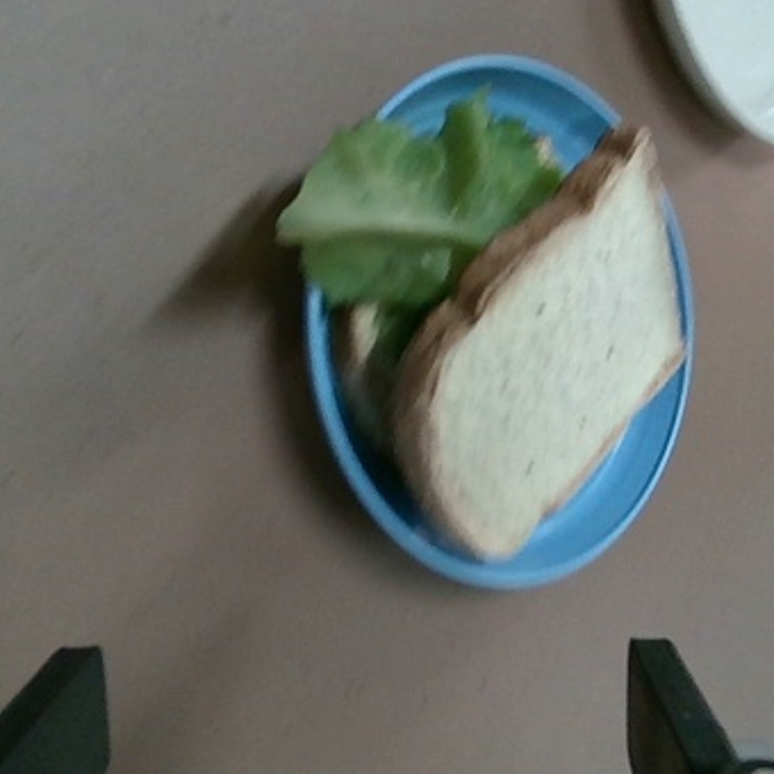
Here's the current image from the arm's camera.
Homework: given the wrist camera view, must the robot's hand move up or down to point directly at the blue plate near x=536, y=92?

Up

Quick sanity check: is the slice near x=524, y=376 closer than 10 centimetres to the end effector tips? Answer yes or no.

No

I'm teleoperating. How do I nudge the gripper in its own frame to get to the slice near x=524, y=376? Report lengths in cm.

Right by 4.3 centimetres, up by 3.3 centimetres, forward by 14.5 centimetres

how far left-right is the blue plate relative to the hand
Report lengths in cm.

Right by 5.4 centimetres

